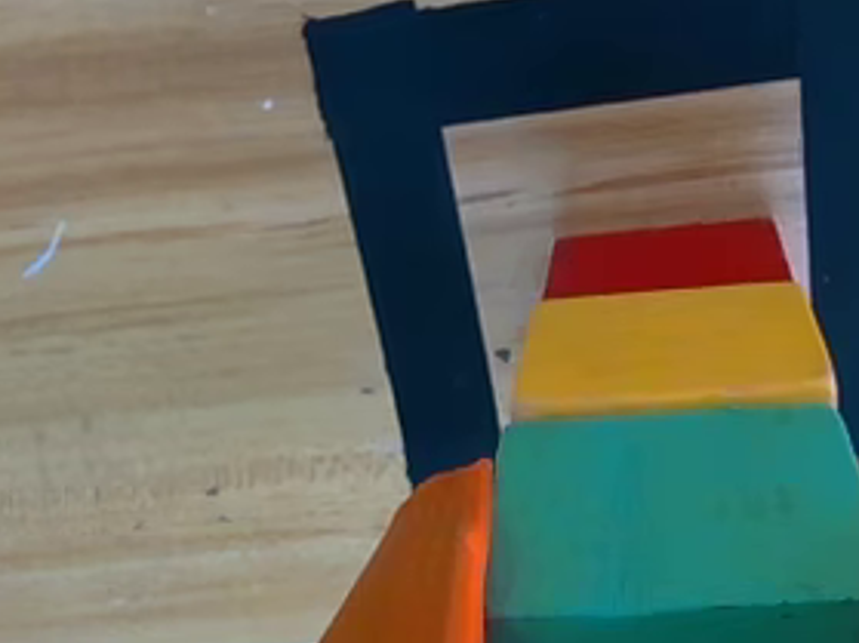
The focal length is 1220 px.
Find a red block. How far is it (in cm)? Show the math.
Position in the image: (688, 256)
Edges: (553, 266), (780, 249)
Apparent size = sqrt((780 - 553)^2 + (266 - 249)^2) = 228 px
Physical size ≈ 3.9 cm
Depth = focal length * physical size / apparent size = 1220 * 3.9 / 228 = 20.9 cm
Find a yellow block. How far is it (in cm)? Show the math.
Position in the image: (721, 343)
Edges: (524, 358), (822, 341)
Apparent size = sqrt((822 - 524)^2 + (358 - 341)^2) = 298 px
Physical size ≈ 3.8 cm
Depth = focal length * physical size / apparent size = 1220 * 3.8 / 298 = 15.6 cm
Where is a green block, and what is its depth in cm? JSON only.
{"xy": [688, 573], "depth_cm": 12.0}
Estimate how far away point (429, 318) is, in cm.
22.9
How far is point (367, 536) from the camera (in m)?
0.253
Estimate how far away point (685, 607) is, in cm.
11.7
